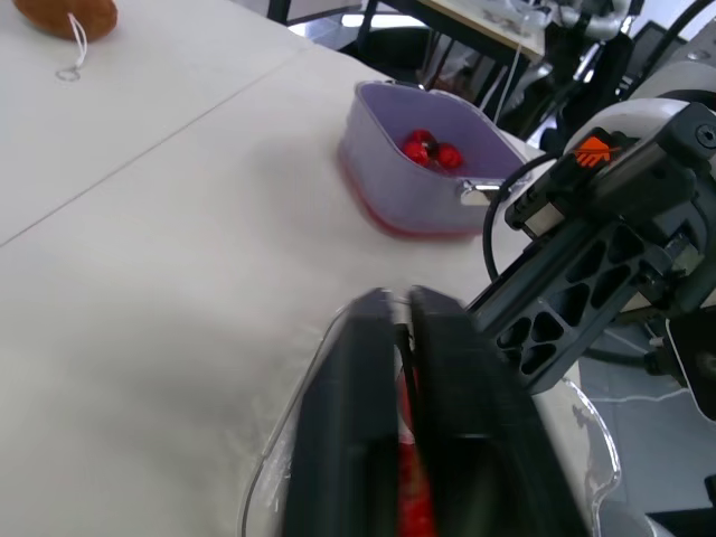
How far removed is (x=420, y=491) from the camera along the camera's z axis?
0.248 ft

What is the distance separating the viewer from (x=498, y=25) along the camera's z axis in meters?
1.117

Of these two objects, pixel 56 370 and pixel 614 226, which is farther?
pixel 56 370

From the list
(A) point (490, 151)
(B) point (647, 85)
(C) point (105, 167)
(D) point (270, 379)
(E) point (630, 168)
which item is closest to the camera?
(E) point (630, 168)

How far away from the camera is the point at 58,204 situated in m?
0.285

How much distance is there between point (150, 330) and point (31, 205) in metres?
0.123

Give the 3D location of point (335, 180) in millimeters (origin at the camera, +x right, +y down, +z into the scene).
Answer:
(-23, -82, 412)

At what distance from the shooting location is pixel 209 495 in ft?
0.656

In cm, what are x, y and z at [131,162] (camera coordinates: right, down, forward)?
(-17.5, -8.1, 33.4)

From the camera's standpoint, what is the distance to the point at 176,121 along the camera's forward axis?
0.388 meters

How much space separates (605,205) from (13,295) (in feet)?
0.913

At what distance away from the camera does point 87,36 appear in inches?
16.06

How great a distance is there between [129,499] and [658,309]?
215 mm

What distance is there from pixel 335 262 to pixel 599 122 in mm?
220

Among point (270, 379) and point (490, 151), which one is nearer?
point (270, 379)

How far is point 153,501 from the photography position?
19.1 cm

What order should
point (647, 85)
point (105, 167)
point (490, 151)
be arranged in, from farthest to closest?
point (490, 151) → point (105, 167) → point (647, 85)

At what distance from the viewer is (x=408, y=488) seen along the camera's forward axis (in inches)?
2.93

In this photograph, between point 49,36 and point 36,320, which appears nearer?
point 36,320

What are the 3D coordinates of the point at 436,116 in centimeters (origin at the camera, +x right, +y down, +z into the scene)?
(8.3, -16.3, 47.2)

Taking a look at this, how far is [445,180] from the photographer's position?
34.2 cm

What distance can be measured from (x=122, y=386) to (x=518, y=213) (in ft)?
0.665

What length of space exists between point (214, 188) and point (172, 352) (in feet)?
0.502
